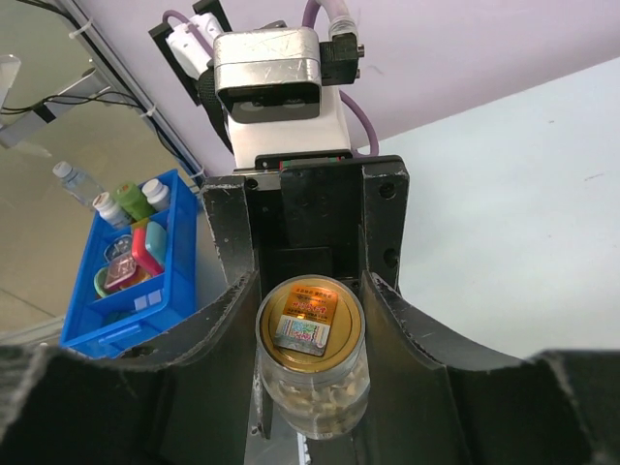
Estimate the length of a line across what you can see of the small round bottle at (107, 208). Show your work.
True size ≈ 8.0 cm
Endpoints: (97, 197), (125, 226)
Size in pixels = √((125 − 97)² + (226 − 197)²) = 40 px
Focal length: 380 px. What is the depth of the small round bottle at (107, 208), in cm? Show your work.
Depth = focal length × true size / size in pixels = 380 × 8.0 / 40 = 76.0 cm
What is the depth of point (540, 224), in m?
0.53
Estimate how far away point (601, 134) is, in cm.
58.9
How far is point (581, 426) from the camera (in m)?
0.03
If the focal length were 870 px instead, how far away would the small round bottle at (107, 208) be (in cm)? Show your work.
Depth = focal length × true size / size in pixels = 870 × 8.0 / 40 = 174.0 cm
